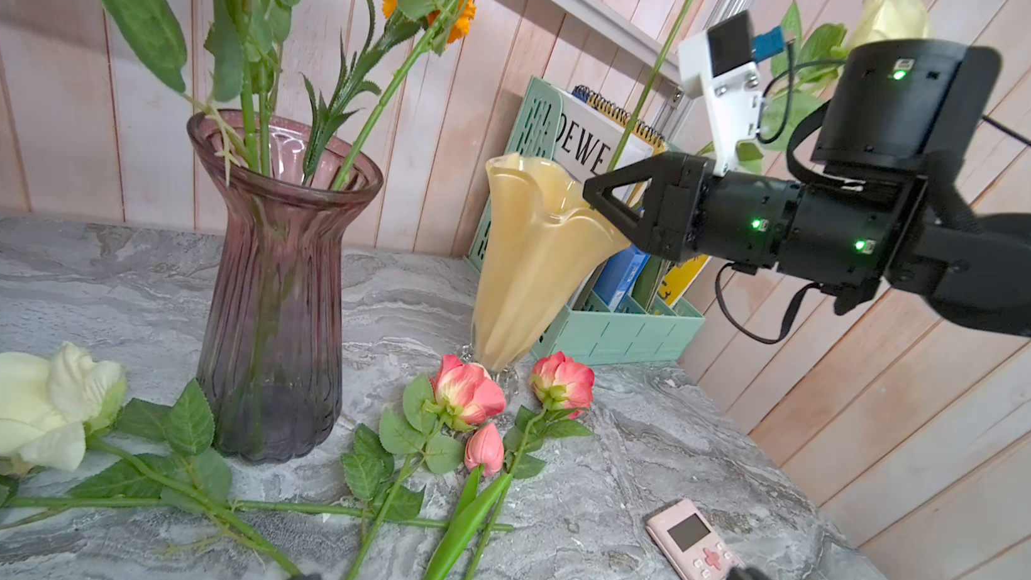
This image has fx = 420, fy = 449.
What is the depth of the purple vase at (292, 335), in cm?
27.6
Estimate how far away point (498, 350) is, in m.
0.441
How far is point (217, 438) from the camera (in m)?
0.304
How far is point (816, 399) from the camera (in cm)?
63.3
